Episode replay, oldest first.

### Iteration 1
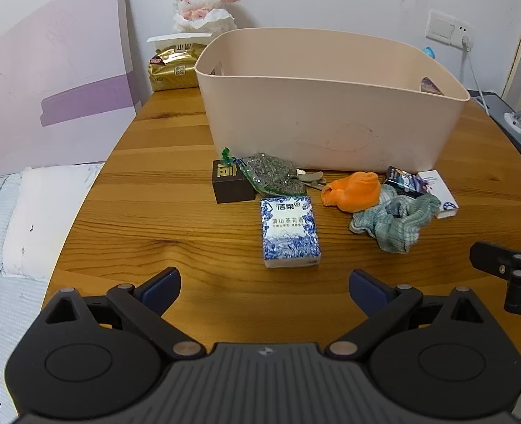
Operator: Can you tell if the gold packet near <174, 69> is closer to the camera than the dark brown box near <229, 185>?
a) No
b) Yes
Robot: a
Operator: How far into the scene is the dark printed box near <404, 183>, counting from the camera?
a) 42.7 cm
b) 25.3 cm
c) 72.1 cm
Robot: b
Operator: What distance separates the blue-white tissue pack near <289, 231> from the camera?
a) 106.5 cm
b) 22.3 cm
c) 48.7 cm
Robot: b

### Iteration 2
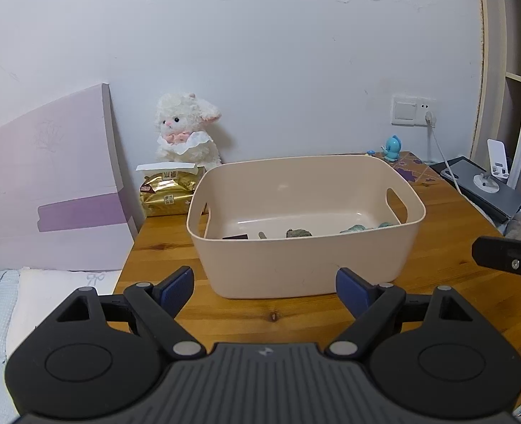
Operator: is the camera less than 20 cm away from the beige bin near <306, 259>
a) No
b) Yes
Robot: a
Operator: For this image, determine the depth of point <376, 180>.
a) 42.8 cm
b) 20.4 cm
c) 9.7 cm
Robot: a
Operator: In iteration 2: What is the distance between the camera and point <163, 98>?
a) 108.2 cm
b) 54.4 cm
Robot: b
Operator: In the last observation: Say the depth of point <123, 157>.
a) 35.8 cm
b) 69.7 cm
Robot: b
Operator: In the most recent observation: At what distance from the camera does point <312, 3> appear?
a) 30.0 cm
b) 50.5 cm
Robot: b
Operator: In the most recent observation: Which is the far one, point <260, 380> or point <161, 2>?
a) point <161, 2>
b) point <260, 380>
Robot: a
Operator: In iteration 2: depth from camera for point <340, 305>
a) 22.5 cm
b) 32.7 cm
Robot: b
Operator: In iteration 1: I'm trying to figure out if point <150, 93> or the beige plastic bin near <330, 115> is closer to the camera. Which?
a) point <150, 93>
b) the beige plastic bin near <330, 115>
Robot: b
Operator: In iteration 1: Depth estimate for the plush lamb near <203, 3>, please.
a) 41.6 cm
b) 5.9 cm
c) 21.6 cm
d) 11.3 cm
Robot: a
